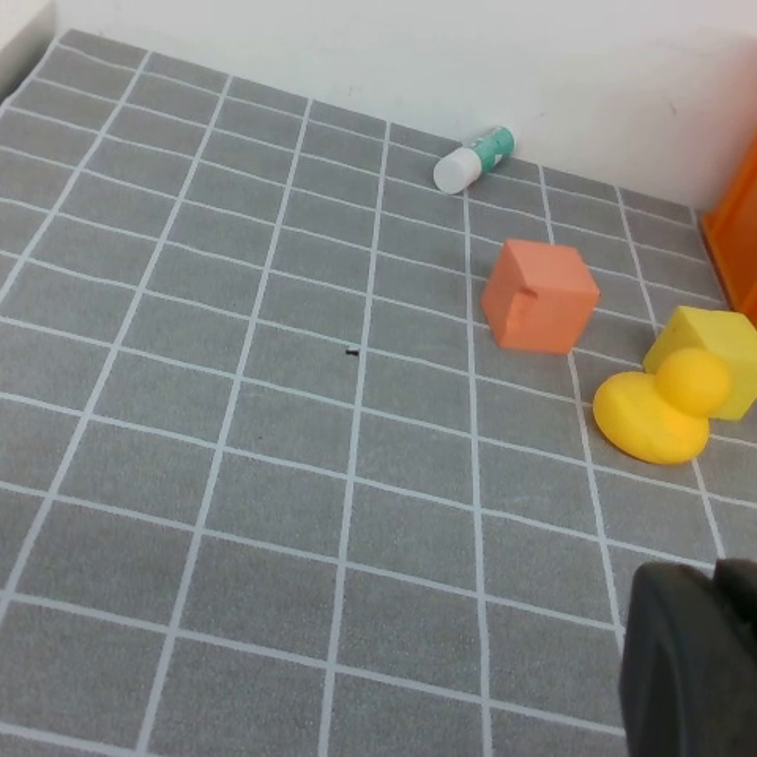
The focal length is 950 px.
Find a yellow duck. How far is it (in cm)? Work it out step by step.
Pixel: (650, 413)
Edges: (604, 436), (731, 386)
Span in pixels = √((731 - 604)² + (436 - 386)²) = 136 px
True span ≈ 5.5 cm
Depth = focal length × true span / span in pixels = 950 × 5.5 / 136 = 38.4 cm
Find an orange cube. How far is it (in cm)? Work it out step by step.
Pixel: (538, 300)
Edges: (484, 290), (595, 304)
Span in pixels = √((595 - 484)² + (304 - 290)²) = 112 px
True span ≈ 5.6 cm
Depth = focal length × true span / span in pixels = 950 × 5.6 / 112 = 47.5 cm
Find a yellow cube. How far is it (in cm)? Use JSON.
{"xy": [721, 331], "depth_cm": 41.6}
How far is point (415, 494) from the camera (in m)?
0.363
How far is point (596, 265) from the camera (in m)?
0.535
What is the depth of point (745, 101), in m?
0.578
